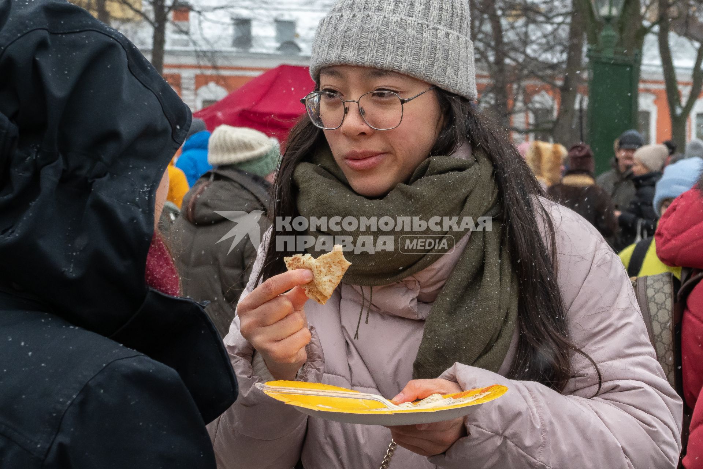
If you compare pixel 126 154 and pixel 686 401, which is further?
pixel 686 401

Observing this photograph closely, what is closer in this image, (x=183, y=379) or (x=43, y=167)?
(x=43, y=167)

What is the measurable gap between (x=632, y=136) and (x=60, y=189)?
328 inches

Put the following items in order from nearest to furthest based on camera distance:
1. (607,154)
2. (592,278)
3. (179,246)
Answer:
(592,278), (179,246), (607,154)

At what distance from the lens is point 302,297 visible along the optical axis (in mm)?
1652

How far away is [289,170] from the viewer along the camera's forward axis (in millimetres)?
2129

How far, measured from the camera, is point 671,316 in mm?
2645

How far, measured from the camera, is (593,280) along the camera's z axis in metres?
1.81

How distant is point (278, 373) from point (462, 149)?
2.68 ft

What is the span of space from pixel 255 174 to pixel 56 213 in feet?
11.8

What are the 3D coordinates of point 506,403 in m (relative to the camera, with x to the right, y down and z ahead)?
(0.36, 0.39, 1.61)

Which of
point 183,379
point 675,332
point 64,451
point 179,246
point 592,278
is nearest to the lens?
point 64,451

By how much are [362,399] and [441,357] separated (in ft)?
1.23

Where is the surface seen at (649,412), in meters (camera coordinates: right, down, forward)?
(0.74, 0.44, 1.70)

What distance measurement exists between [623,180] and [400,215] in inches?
261

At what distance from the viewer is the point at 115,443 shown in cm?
109

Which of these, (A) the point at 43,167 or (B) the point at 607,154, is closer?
(A) the point at 43,167

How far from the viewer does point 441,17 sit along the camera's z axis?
202 cm

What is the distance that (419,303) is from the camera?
1932 mm

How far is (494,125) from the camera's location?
2.11 m

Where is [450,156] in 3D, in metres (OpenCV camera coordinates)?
(0.28, -0.22, 1.93)

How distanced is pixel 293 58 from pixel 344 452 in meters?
30.2

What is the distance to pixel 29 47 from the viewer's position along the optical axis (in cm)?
112
